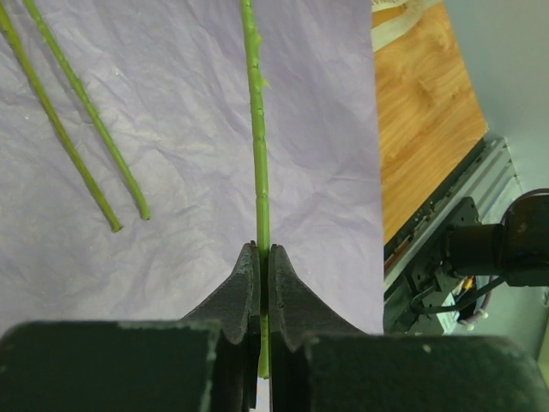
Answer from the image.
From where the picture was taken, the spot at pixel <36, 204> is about 8.0 inches away.
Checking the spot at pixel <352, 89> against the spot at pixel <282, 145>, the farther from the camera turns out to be the spot at pixel <352, 89>.
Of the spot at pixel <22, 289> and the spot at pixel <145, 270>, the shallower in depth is the spot at pixel <22, 289>.
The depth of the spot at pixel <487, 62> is 24.5 inches.
